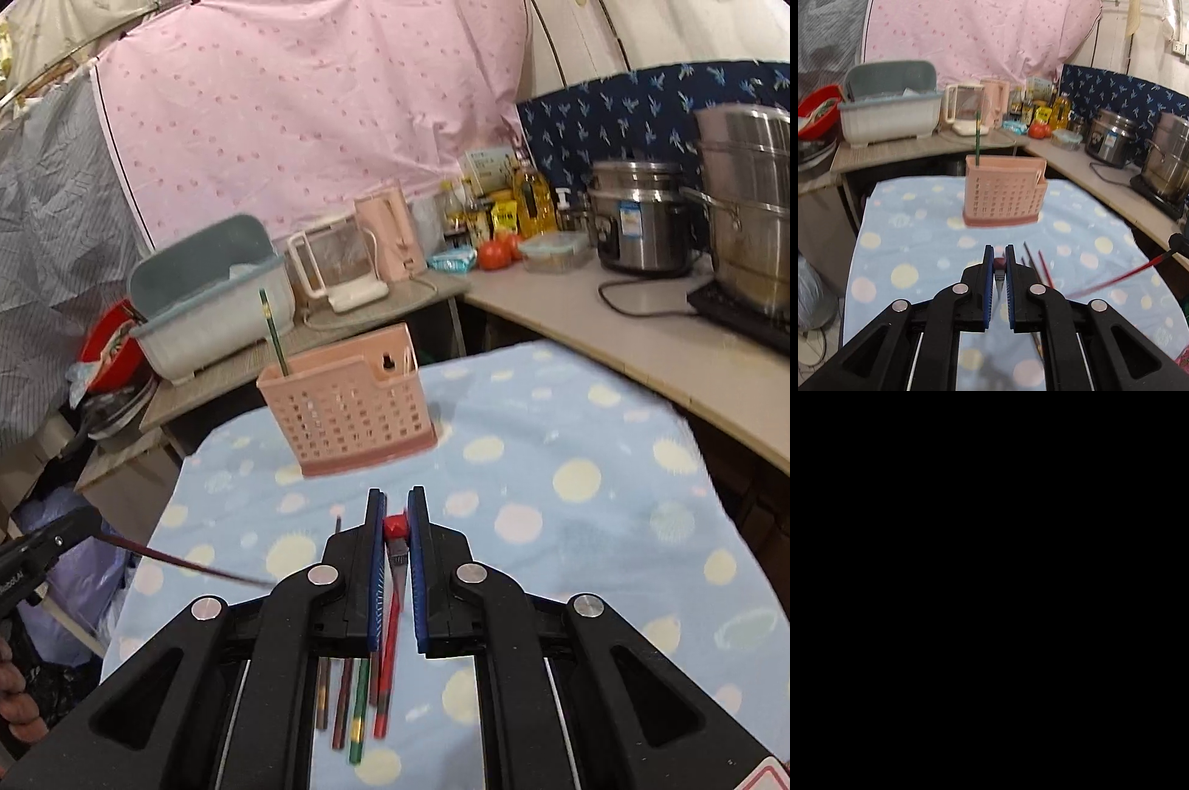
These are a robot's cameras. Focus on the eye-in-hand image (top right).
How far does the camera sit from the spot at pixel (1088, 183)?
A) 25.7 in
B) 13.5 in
A) 25.7 in
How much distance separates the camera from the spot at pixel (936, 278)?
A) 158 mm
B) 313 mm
B) 313 mm
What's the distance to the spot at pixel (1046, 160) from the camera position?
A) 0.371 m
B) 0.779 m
B) 0.779 m
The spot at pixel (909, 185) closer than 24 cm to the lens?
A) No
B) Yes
A) No
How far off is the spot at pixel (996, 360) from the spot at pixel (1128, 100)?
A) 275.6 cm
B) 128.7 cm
B) 128.7 cm
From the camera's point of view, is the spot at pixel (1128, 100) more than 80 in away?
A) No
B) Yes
A) No
